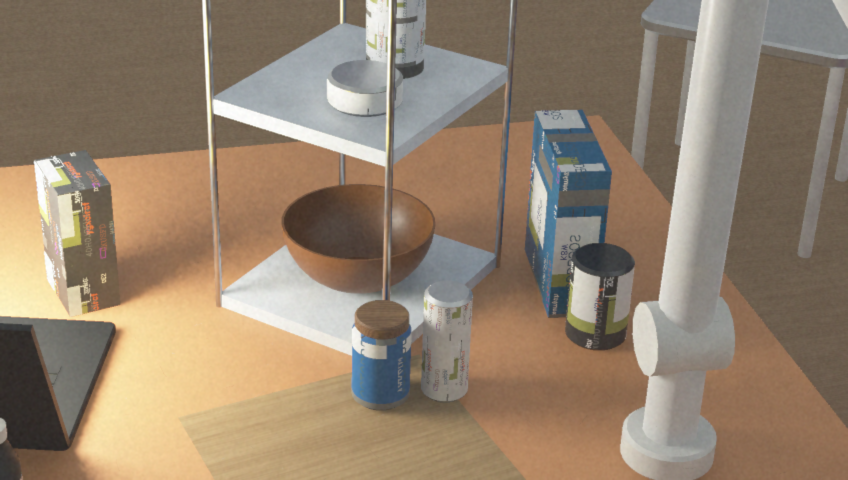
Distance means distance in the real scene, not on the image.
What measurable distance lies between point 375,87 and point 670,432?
0.493 metres

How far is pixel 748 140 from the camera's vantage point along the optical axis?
372.0 cm

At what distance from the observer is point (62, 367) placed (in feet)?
5.790

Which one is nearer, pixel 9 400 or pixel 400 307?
pixel 9 400

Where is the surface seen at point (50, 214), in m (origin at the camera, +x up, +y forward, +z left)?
(0.030, 1.845, 0.443)

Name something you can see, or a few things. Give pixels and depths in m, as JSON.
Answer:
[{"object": "can", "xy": [599, 296], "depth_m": 1.805}]

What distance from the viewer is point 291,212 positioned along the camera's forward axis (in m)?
1.934

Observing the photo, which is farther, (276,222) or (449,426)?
(276,222)

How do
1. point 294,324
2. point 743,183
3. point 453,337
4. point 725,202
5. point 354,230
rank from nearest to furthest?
point 725,202, point 453,337, point 294,324, point 354,230, point 743,183

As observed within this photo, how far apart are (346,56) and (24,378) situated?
574 mm

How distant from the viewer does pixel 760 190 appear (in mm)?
3505

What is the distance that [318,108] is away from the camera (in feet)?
5.742

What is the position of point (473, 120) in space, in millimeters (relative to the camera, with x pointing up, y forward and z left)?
(289, 3768, -120)

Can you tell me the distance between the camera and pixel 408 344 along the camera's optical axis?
170.3 cm

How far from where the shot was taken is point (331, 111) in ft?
5.724

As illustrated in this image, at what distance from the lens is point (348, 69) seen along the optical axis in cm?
175.9

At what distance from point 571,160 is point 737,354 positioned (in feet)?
1.001

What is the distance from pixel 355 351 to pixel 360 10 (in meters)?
2.751
